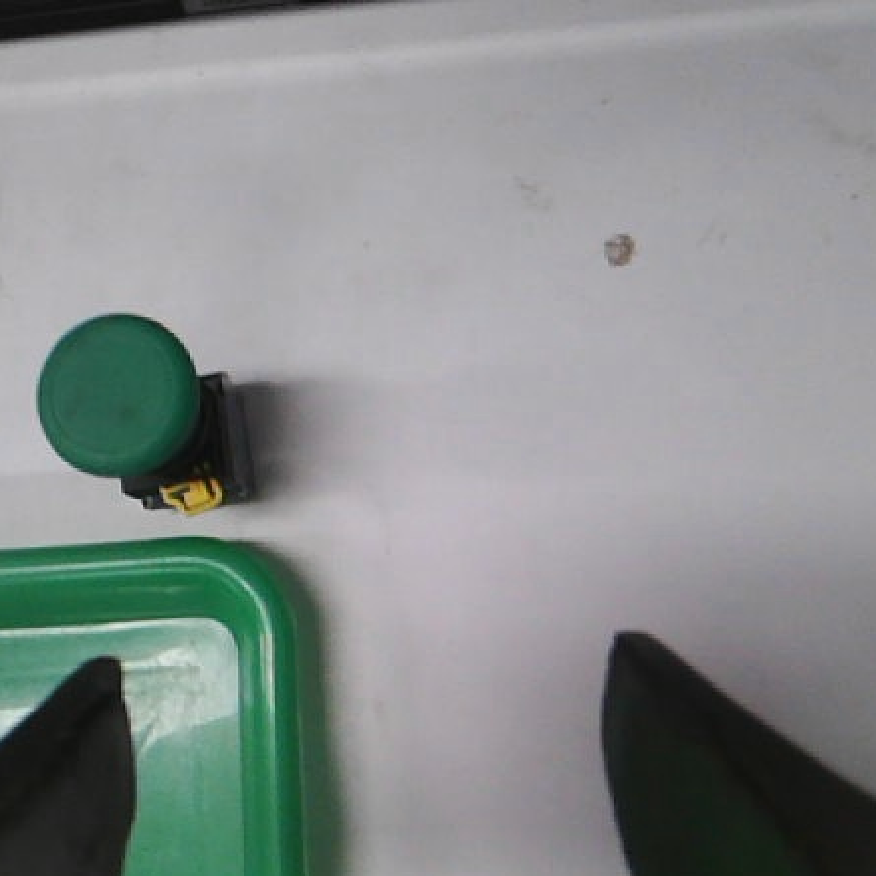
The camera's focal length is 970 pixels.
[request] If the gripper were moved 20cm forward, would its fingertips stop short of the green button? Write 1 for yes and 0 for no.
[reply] 0
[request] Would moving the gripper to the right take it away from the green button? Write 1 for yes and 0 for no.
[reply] 1
